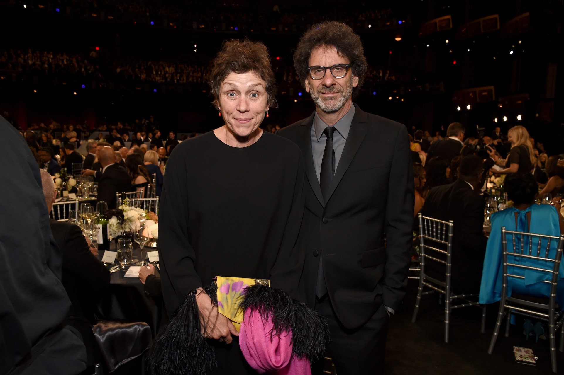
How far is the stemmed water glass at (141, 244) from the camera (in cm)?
306.1
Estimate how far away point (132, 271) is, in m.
2.789
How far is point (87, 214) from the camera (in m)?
3.615
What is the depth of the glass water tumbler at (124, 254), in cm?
295.5
